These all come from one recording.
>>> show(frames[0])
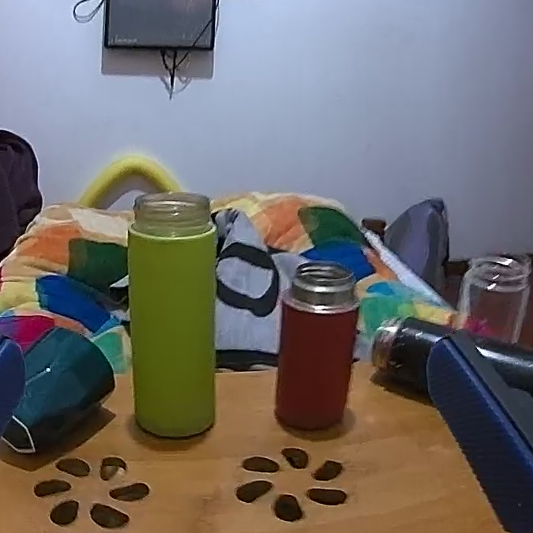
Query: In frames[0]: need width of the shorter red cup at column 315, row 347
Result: 2.2 inches.
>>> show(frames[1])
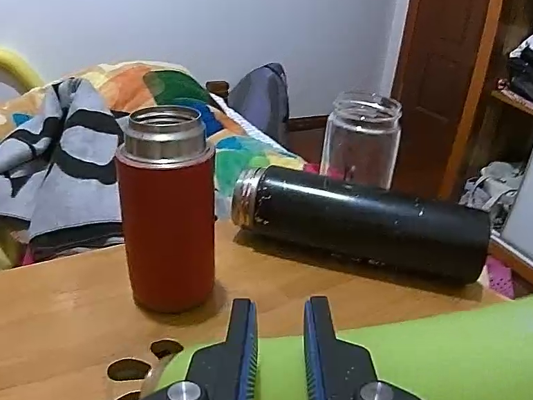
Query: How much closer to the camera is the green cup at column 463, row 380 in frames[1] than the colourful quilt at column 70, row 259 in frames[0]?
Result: 30.9 inches.
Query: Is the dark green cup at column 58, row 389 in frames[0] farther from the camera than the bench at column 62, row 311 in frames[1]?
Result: Yes.
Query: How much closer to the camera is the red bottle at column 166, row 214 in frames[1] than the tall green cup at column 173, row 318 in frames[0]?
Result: 3.4 inches.
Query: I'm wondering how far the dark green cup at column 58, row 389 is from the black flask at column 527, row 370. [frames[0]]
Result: 14.6 inches.
